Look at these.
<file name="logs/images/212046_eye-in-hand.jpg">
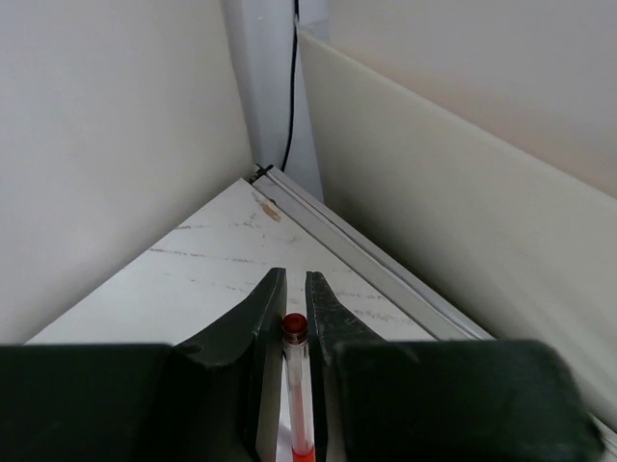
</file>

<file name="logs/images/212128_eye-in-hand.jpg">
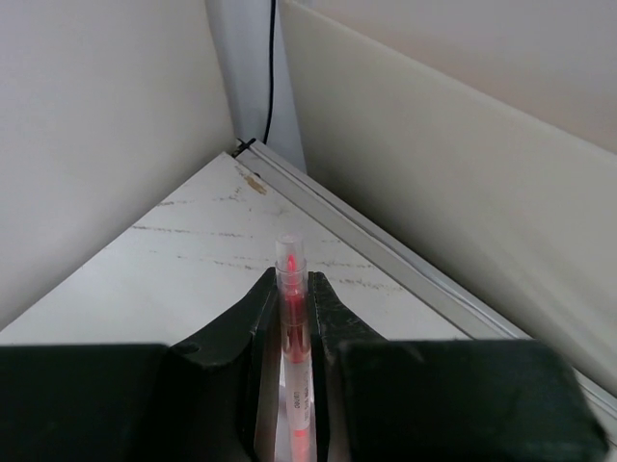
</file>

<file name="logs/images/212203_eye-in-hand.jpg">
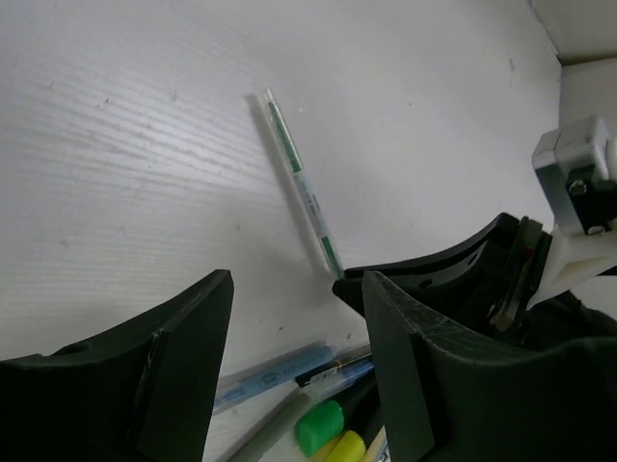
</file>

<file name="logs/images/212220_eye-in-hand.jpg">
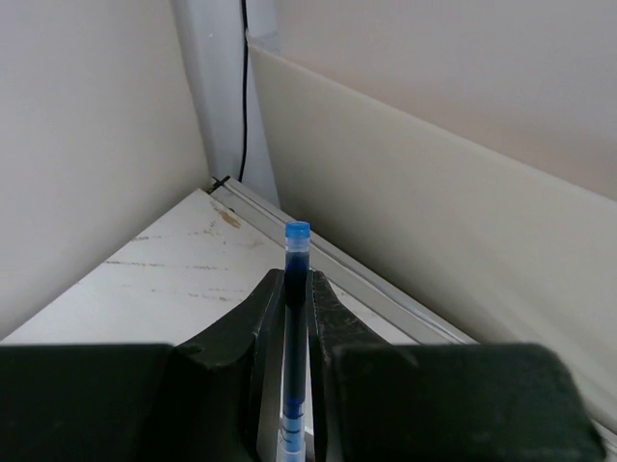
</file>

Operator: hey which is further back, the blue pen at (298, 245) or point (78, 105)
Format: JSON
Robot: {"value": "point (78, 105)"}
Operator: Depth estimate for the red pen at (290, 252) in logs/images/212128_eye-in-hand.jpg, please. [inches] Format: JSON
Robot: {"value_in": 5.1}
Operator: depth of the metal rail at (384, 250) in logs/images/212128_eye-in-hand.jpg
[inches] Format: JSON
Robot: {"value_in": 15.9}
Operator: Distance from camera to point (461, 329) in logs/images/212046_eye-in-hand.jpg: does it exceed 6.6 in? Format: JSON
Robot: {"value": true}
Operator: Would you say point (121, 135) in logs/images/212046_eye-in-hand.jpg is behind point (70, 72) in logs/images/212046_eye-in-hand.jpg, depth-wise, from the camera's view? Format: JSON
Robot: {"value": true}
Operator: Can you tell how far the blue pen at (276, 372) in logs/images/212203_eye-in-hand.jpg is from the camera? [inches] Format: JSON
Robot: {"value_in": 9.3}
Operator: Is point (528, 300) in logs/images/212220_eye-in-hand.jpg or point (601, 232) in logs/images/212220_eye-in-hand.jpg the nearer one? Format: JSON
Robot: {"value": "point (601, 232) in logs/images/212220_eye-in-hand.jpg"}
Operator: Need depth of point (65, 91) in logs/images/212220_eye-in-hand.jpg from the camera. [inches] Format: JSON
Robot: {"value_in": 11.0}
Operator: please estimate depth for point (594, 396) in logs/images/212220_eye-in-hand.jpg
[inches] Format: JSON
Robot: {"value_in": 13.8}
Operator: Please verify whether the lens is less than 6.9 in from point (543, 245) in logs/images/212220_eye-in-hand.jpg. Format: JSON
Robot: {"value": false}
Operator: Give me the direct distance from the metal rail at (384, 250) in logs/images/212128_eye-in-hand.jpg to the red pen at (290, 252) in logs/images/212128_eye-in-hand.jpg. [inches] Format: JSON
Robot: {"value_in": 11.3}
